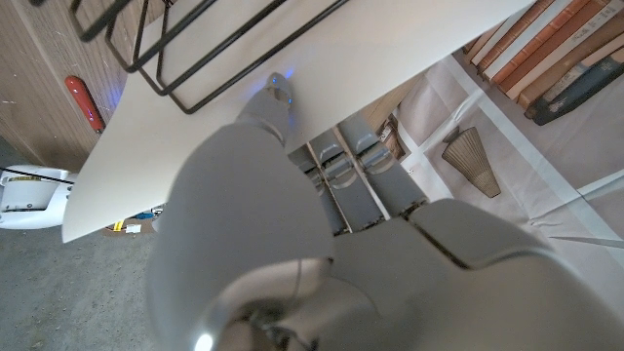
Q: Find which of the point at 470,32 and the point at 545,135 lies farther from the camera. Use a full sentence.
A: Of the point at 470,32 and the point at 545,135, the more remote from the camera is the point at 545,135.
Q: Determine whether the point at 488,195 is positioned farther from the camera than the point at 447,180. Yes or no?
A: No
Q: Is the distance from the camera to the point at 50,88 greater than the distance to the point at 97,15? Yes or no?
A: Yes
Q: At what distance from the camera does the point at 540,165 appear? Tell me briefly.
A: The depth of the point at 540,165 is 32.5 cm.
